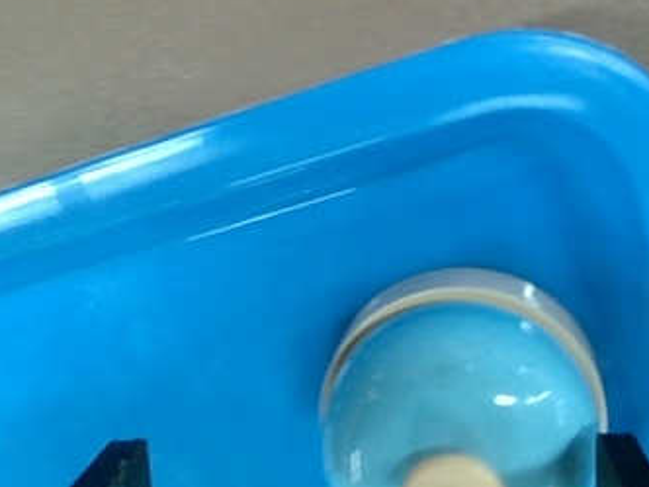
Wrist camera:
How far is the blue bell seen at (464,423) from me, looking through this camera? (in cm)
It's roughly 14.3 cm from the lens.
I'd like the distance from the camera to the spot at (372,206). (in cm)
Somewhere near 17.6 cm.
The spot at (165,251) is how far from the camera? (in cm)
The depth is 19.2 cm.
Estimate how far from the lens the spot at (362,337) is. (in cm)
That's 16.5 cm.
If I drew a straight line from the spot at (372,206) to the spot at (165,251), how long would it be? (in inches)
Straight line: 2.1 in.
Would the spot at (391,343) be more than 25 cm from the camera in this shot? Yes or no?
no
